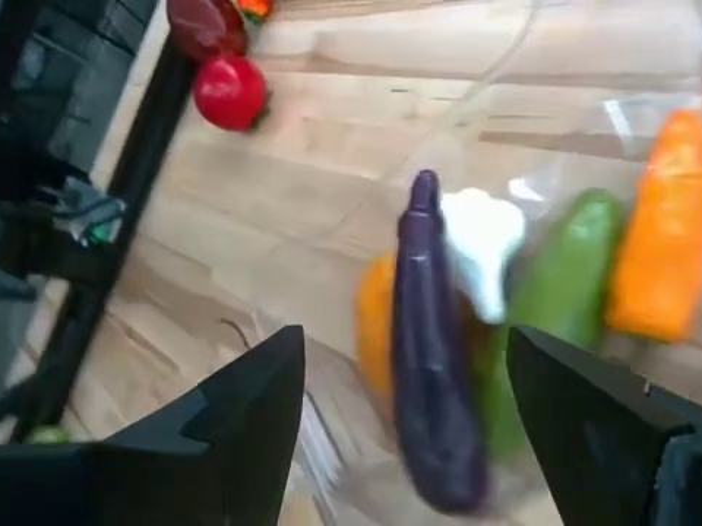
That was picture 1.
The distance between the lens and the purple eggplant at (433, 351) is 22.6 centimetres.
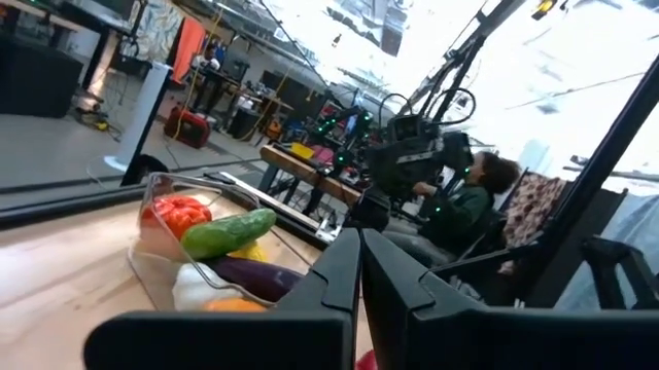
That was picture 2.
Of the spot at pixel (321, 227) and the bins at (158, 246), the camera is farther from the spot at pixel (321, 227).
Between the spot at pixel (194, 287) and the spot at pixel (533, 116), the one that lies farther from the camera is the spot at pixel (533, 116).
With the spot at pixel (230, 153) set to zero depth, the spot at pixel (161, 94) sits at -206.8 centimetres.
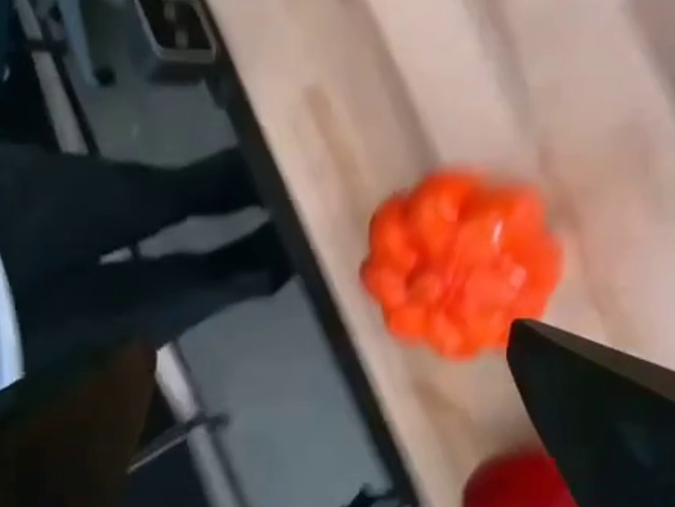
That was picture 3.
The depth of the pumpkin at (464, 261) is 19.4 centimetres.
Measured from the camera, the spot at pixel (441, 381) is 27.4 centimetres away.
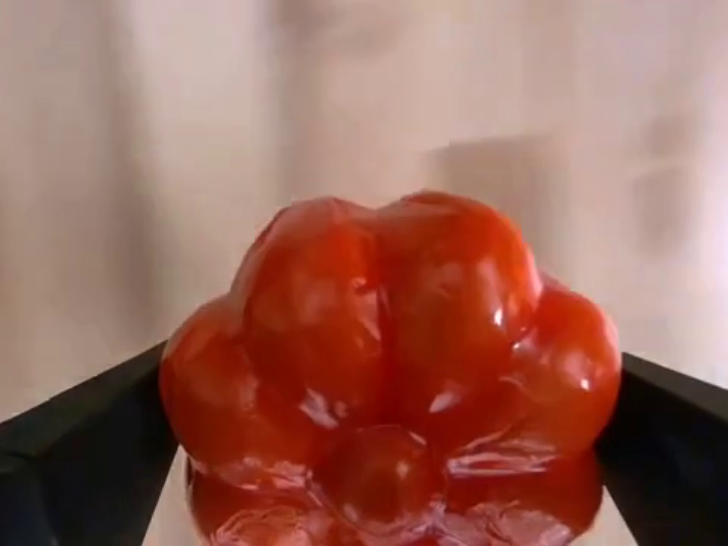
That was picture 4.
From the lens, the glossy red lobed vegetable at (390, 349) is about 6.8 centimetres away.
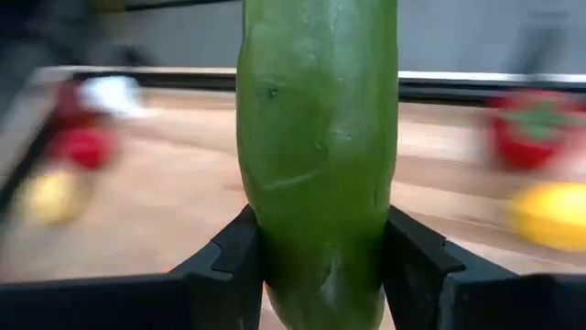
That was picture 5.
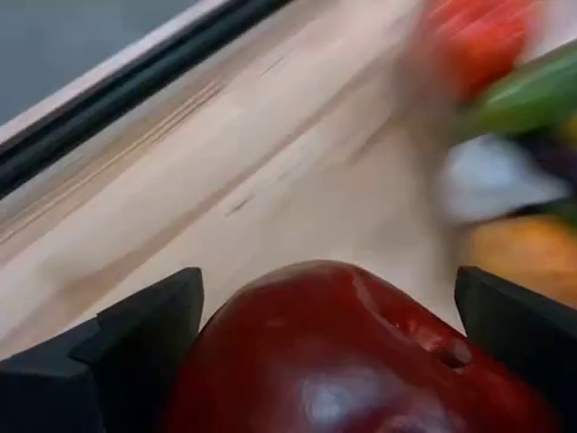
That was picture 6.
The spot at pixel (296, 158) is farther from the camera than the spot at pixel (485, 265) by 5.2 centimetres.
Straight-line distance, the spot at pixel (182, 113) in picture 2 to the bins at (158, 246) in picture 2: 423.6 centimetres.
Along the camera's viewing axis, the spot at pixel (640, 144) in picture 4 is 17.1 centimetres out.
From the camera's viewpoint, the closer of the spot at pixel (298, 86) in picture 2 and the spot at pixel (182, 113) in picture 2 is the spot at pixel (182, 113) in picture 2.
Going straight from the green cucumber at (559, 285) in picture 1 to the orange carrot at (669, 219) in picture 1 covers 5.8 centimetres.
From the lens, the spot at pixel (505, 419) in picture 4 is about 7.1 centimetres away.
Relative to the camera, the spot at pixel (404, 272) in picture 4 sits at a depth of 6.8 centimetres.
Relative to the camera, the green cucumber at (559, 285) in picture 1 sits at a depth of 23.5 centimetres.
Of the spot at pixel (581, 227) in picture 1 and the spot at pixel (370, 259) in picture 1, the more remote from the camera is the spot at pixel (370, 259) in picture 1.
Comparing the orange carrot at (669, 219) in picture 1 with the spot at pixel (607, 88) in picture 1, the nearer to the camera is the orange carrot at (669, 219) in picture 1.
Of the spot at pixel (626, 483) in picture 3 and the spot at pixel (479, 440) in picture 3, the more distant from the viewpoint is the spot at pixel (479, 440) in picture 3.
